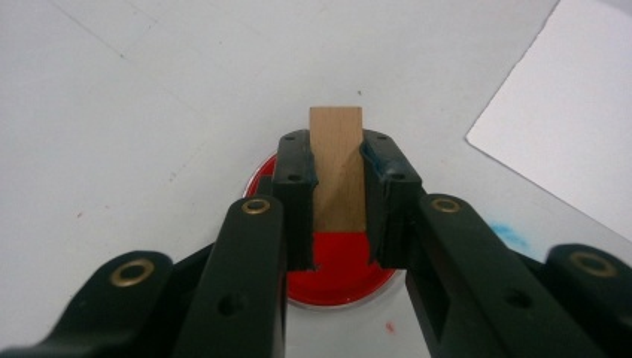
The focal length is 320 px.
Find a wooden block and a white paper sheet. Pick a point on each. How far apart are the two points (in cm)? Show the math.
Wooden block: pixel (337, 167), depth ≈ 10.2 cm
White paper sheet: pixel (574, 127), depth ≈ 15.7 cm
Offset across the image ≈ 12.2 cm
Depth offset = 15.7 - 10.2 = 5.5 cm
Total distance = √(offset across the image² + depth offset²) = √(12.2² + 5.5²) = 13.4 cm
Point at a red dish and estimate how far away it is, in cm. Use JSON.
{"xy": [339, 272], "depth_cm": 13.8}
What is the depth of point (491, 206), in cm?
15.2
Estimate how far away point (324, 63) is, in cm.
18.0
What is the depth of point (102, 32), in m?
0.203
